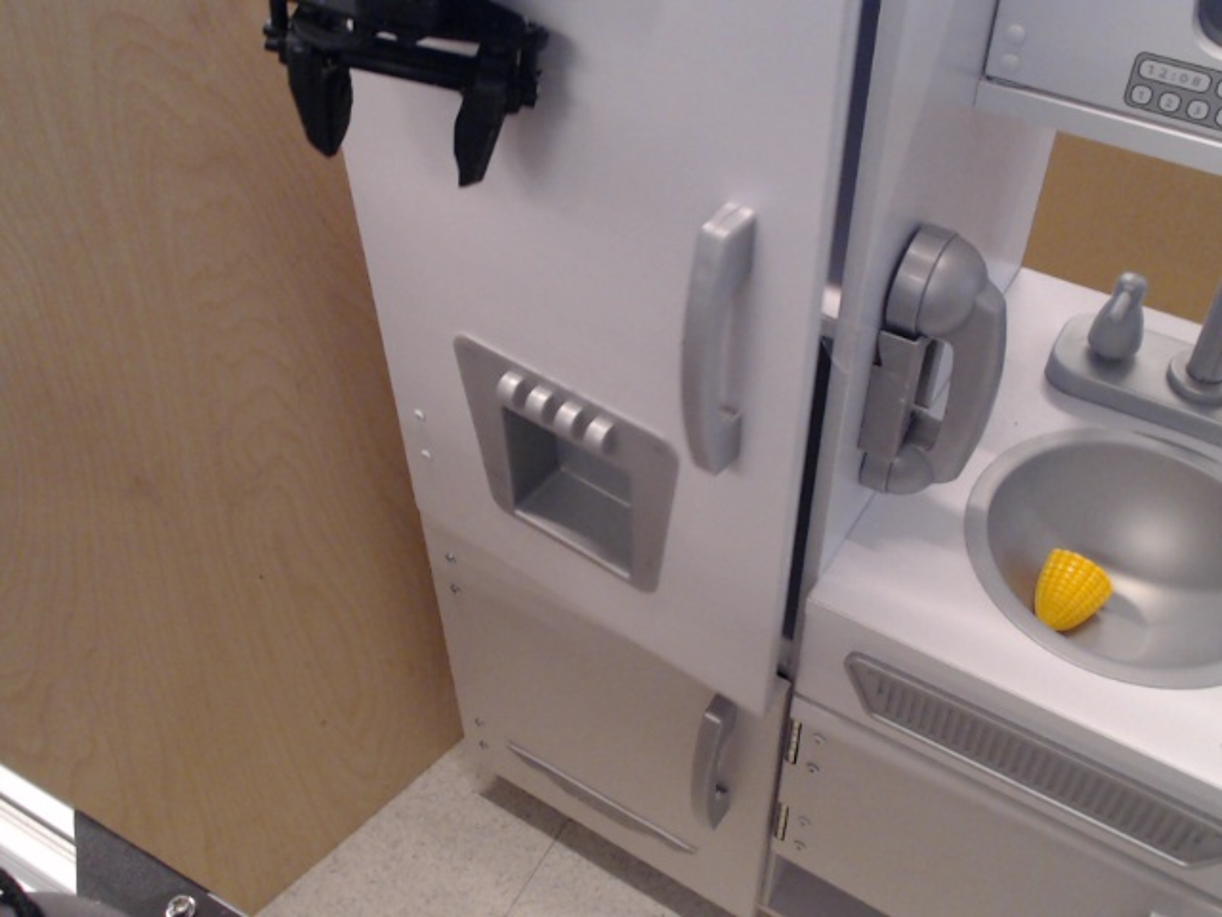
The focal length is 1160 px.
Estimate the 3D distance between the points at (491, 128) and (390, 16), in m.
0.053
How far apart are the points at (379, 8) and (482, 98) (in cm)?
4.6
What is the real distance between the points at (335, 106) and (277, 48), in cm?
2.9
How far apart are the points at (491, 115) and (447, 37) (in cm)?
3.2
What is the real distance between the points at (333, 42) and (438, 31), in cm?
4.5
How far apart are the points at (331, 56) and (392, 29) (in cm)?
3.7
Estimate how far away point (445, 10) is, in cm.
41.4
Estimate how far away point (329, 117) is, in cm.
44.5
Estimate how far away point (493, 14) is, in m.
0.417
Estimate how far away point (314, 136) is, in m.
0.450
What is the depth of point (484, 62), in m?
0.418
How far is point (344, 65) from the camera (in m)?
0.431
